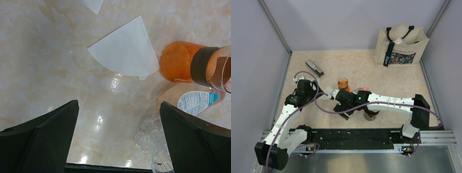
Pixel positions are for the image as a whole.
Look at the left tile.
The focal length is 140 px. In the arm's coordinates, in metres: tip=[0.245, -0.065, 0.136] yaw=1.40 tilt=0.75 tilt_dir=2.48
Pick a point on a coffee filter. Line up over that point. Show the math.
Coffee filter: pixel (124, 48)
Spot straight below the gripper: (92, 83)
Error right in the picture ~ 0.063 m
Error up in the picture ~ 0.063 m
Picture right, in the arm's axes = (cos(yaw), sin(yaw)) = (cos(1.40), sin(1.40)) = (0.170, 0.985)
Picture up, in the arm's axes = (-sin(yaw), cos(yaw)) = (-0.985, 0.170)
Move = error right * picture right + error up * picture up = 0.063 * (0.170, 0.985) + 0.063 * (-0.985, 0.170) = (-0.051, 0.073) m
Target = tip + move = (0.245, -0.065) + (-0.051, 0.073) = (0.194, 0.008) m
Length of the move = sqrt((-0.051)**2 + 0.073**2) = 0.089 m
Lined up before the move (within 0.02 m)? 0.089 >= 0.02, so no
